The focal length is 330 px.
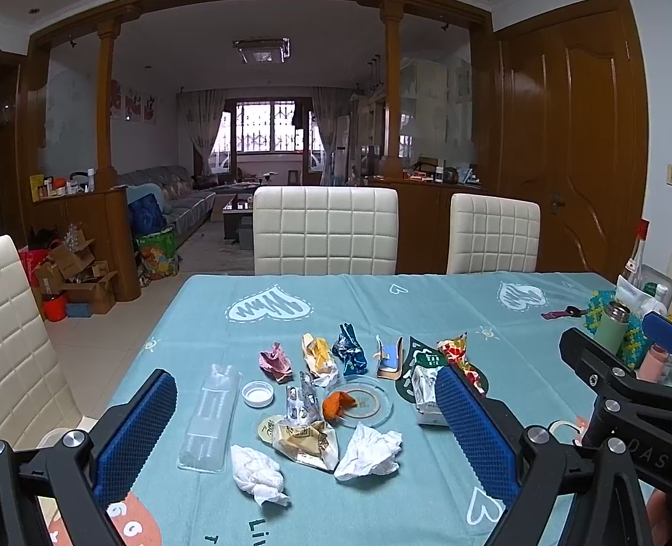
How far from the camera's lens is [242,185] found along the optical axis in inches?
190.87

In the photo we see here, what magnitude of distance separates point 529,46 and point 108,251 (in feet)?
10.561

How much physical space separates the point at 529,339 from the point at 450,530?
427 mm

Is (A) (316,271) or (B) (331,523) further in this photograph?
(A) (316,271)

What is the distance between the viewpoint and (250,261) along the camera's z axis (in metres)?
2.951

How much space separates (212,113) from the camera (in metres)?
4.729

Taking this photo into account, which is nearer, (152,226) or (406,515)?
(406,515)

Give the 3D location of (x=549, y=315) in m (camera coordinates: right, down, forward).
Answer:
(0.498, 0.094, 0.629)

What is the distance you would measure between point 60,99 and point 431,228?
10.242ft

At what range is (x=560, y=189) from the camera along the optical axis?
4.853 feet

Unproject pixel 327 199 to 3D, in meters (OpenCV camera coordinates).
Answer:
(-0.021, -0.195, 0.843)

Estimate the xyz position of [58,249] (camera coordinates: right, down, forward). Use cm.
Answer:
(-187.4, -16.9, 160.8)

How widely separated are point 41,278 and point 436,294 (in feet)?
8.013

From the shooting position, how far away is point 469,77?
2.144 meters

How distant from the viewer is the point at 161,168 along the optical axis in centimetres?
425.8

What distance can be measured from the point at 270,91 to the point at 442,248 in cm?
420.9

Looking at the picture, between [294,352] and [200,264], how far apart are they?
262.9cm

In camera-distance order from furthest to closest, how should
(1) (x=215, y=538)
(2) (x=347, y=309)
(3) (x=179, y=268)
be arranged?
1. (3) (x=179, y=268)
2. (2) (x=347, y=309)
3. (1) (x=215, y=538)

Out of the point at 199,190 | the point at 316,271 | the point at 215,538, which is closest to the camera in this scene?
the point at 215,538

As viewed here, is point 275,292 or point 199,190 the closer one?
point 275,292

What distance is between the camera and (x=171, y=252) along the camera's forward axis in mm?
2530

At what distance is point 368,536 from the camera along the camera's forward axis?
21.8 cm

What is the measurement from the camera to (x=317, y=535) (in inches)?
8.51
